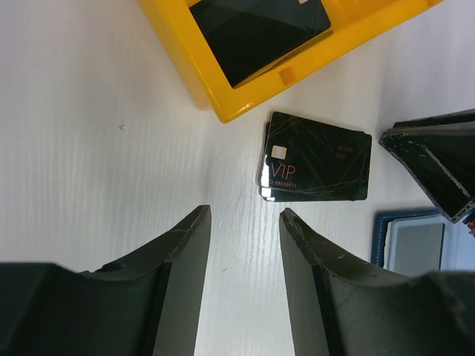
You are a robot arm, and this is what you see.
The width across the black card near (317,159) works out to 2.3 inches.
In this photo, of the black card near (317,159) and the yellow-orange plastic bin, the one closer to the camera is the yellow-orange plastic bin.
